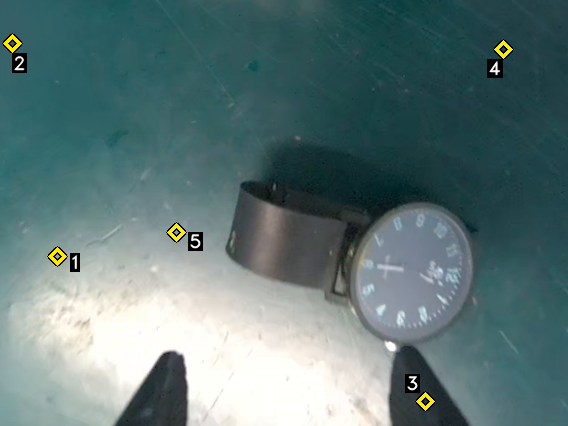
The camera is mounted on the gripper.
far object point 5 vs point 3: point 5
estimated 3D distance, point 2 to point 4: 17.3 cm
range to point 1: 18.3 cm
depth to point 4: 15.4 cm
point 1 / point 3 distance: 14.1 cm
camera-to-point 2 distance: 17.3 cm
